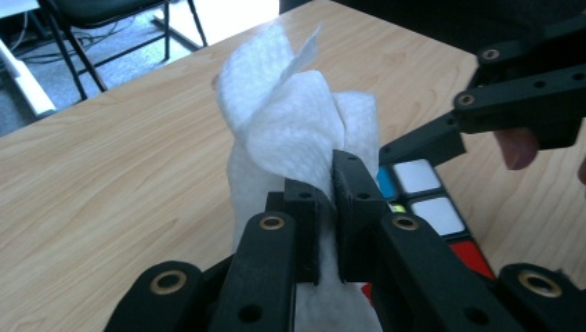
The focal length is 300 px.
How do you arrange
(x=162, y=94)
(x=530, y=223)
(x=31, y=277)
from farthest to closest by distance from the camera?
(x=162, y=94), (x=530, y=223), (x=31, y=277)

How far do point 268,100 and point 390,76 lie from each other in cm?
28.2

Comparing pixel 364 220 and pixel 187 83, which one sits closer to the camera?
pixel 364 220

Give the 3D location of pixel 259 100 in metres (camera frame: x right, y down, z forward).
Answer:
(-0.011, -0.022, 0.099)

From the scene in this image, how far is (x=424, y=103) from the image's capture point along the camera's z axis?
31.1cm

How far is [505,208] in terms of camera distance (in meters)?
0.230

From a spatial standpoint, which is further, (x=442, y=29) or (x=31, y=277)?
(x=442, y=29)

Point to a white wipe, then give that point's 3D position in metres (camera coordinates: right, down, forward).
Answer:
(289,123), at (-0.001, -0.013, 0.090)

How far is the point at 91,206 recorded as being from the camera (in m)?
0.228

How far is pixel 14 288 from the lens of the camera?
7.43 inches

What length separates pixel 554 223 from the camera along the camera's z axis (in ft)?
0.728

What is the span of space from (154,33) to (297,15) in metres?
1.489

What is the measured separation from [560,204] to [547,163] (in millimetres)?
43

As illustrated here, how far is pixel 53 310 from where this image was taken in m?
0.181

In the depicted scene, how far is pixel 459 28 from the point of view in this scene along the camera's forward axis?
1045 mm

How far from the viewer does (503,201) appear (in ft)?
0.767

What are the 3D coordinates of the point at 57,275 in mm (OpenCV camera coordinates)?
(-154, 71, 194)

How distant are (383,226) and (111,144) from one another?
0.907 feet
